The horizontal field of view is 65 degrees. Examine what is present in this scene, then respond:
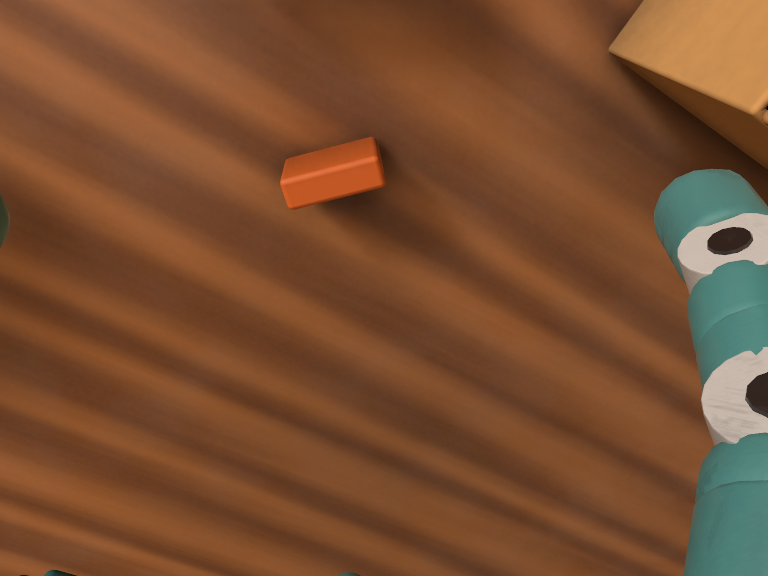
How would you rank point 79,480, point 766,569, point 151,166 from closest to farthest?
point 766,569
point 151,166
point 79,480

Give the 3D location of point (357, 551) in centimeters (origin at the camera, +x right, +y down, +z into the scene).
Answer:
(-1.5, 15.3, 35.1)

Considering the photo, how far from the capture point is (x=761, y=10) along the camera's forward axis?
0.503 feet

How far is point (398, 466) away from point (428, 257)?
0.406 feet

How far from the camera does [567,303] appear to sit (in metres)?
0.273

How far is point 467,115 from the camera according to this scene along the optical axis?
22.8cm

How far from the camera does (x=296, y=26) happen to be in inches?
8.22

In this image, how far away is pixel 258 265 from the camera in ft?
0.834

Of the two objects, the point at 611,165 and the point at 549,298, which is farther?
the point at 549,298

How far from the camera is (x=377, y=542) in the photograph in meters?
0.348

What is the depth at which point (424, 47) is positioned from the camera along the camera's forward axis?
0.215 m

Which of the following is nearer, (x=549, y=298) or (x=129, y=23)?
(x=129, y=23)

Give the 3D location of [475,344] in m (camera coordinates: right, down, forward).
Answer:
(0.043, 0.026, 0.282)

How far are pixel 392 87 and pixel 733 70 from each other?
11.1 centimetres

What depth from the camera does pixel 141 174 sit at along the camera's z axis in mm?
232

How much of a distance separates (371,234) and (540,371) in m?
0.110

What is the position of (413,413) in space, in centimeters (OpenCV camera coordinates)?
(1.5, 6.2, 30.1)

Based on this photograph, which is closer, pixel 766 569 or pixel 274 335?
pixel 766 569

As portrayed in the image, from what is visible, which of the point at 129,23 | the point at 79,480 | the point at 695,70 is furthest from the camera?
the point at 79,480

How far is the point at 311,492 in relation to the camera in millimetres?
325

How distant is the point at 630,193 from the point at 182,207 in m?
0.181

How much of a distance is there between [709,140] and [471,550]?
10.06 inches

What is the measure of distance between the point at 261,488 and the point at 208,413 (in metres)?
0.057
